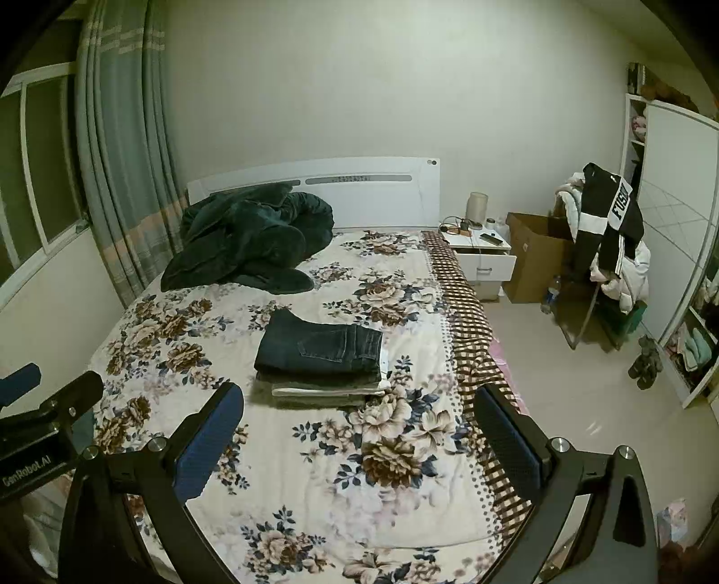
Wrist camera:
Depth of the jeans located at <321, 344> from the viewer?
Maybe 0.77 m.
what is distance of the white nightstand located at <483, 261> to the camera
1.73 m from the camera.
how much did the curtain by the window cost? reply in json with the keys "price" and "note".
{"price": null, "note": "can't tell the price of the curtain from a photo"}
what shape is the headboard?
a wide rectangle
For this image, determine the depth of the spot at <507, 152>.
Its depth is about 1.67 m.
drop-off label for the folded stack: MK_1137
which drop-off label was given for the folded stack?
the label for the folded stack is MK_1137.
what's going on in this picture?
it's a bedroom with a stack of folded clothes on a floral-covered bed, seen past some black gripper jaws, with a nightstand, a cardboard box and a clothes-covered chair off to the right.
